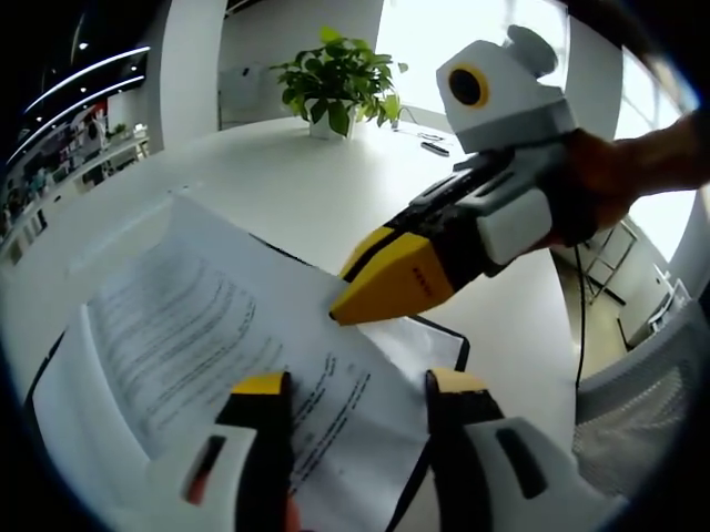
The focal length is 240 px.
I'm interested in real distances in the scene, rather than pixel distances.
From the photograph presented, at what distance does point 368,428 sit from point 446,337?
8.7cm

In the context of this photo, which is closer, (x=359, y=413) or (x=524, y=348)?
(x=359, y=413)

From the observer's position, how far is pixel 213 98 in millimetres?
1769

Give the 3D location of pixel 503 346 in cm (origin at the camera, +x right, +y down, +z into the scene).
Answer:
(12.0, 6.6, 15.9)

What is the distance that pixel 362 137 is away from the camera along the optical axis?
27.04 inches

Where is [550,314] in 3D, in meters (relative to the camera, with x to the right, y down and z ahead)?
(0.213, 0.053, 0.190)

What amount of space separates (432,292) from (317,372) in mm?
82

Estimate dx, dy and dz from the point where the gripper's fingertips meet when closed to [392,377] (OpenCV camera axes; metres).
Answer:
(0.016, 0.005, 0.007)

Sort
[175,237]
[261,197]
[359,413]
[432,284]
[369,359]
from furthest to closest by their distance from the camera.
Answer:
[261,197] → [175,237] → [369,359] → [359,413] → [432,284]

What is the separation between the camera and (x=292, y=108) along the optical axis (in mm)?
589

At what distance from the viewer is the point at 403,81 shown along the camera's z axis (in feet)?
5.453

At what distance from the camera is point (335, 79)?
463 millimetres

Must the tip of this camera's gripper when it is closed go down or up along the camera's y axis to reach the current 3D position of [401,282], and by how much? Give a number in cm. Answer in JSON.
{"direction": "up", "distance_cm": 5.3}

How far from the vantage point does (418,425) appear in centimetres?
10.2

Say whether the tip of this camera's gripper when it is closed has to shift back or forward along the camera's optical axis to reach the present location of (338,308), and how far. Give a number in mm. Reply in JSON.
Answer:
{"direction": "back", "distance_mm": 24}

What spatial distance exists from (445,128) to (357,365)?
2.218 m

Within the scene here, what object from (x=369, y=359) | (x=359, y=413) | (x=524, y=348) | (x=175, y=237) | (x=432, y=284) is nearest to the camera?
(x=432, y=284)

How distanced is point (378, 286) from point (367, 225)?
0.190 meters

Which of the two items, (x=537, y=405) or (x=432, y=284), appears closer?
(x=432, y=284)

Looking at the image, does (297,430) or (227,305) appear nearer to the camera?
(297,430)

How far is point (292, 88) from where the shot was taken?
1.690 feet

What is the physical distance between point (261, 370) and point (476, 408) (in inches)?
4.47

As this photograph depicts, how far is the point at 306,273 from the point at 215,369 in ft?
0.339

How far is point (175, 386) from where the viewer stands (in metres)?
0.094

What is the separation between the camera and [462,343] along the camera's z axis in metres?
0.158

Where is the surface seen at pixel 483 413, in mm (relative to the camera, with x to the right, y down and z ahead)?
(48, 57, 68)

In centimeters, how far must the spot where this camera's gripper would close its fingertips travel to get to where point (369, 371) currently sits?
1.0
